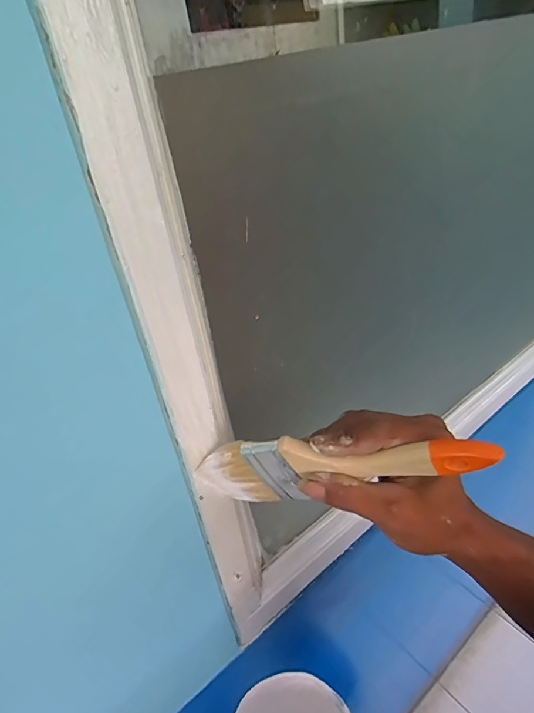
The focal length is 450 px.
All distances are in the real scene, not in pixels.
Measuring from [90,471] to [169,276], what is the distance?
325mm

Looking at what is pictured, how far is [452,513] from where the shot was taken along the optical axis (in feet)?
0.991

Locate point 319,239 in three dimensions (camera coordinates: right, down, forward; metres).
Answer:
(0.101, -0.225, 0.868)

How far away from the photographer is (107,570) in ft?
1.656

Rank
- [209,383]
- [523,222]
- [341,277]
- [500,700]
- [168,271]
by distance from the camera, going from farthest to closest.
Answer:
[500,700]
[341,277]
[523,222]
[209,383]
[168,271]

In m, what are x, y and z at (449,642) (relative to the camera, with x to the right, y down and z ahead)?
(0.571, 0.893, 1.412)

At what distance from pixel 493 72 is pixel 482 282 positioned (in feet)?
1.321

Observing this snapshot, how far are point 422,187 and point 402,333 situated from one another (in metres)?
0.316

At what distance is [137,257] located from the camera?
0.832 feet

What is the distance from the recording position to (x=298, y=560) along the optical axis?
546 mm

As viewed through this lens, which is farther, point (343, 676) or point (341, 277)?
point (343, 676)

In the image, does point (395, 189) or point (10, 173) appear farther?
point (395, 189)

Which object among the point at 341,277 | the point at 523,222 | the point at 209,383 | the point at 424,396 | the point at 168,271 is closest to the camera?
the point at 168,271

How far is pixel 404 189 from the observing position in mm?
789

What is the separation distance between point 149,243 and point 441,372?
86.6cm

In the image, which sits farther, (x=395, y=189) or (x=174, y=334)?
(x=395, y=189)

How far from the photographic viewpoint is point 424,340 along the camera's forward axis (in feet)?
3.178

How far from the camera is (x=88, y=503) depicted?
0.505 metres

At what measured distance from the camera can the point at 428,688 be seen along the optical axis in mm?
1379

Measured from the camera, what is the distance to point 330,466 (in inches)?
12.06

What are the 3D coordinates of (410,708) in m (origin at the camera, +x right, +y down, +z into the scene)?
(0.430, 1.053, 1.354)

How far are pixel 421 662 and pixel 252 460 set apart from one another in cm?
146.2

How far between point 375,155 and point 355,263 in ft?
0.717
